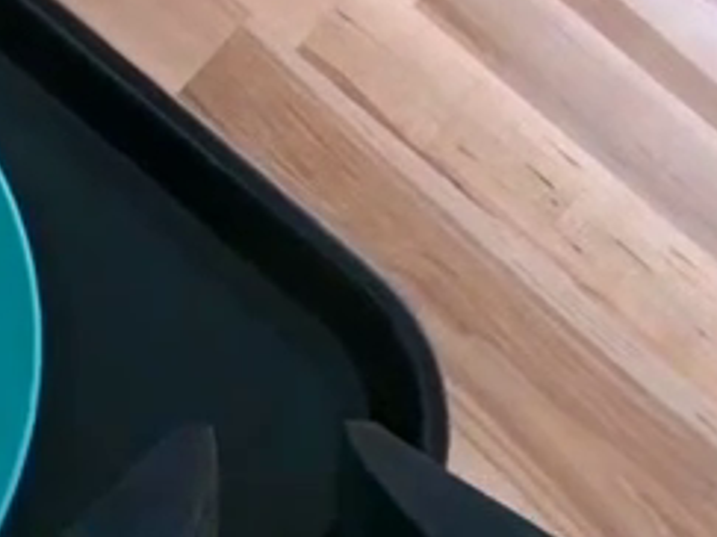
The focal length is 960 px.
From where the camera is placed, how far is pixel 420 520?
8.1cm

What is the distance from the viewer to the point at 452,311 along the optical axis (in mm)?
363

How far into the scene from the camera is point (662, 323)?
38.5cm

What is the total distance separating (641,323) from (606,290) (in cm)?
1.8

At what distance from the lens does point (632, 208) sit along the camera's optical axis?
391 mm

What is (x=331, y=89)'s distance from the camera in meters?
0.367

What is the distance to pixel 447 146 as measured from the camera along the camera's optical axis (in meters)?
0.375

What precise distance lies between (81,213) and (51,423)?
0.074 metres

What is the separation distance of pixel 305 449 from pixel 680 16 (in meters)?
0.232

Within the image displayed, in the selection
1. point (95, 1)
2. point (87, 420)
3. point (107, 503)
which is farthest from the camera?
point (95, 1)

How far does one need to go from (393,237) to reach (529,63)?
91 millimetres

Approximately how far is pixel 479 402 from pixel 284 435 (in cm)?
7.3

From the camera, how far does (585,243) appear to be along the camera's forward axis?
38.3 centimetres

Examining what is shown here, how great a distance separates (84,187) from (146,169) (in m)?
0.023

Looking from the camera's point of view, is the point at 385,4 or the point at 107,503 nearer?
the point at 107,503

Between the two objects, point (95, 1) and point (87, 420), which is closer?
point (87, 420)

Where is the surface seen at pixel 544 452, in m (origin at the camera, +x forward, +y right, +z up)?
(0.362, 0.065, -0.067)

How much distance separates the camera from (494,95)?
38.5cm

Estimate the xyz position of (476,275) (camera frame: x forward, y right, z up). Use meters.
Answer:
(0.368, 0.042, -0.003)

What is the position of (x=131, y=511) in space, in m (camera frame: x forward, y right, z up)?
(0.078, -0.019, -0.020)

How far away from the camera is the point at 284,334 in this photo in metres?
0.341

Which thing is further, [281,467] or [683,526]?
[683,526]

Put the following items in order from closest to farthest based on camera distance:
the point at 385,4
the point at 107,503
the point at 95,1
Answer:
1. the point at 107,503
2. the point at 95,1
3. the point at 385,4
